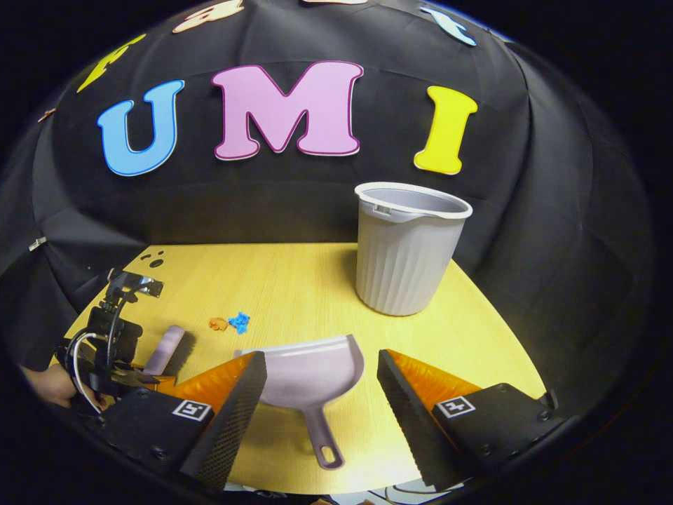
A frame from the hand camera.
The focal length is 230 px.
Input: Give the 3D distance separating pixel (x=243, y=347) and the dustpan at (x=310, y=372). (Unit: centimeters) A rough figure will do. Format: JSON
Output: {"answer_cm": 13}
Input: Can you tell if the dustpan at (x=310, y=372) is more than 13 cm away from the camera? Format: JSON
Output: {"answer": true}
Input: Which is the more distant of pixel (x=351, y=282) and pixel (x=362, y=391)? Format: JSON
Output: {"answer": "pixel (x=351, y=282)"}
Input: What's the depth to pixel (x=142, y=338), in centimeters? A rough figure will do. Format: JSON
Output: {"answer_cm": 30}
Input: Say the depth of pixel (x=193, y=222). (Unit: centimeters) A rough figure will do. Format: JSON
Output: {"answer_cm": 61}
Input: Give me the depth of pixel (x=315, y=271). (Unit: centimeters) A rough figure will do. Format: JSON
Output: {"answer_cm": 59}
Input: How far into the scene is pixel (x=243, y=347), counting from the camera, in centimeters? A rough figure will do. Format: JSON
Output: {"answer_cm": 35}
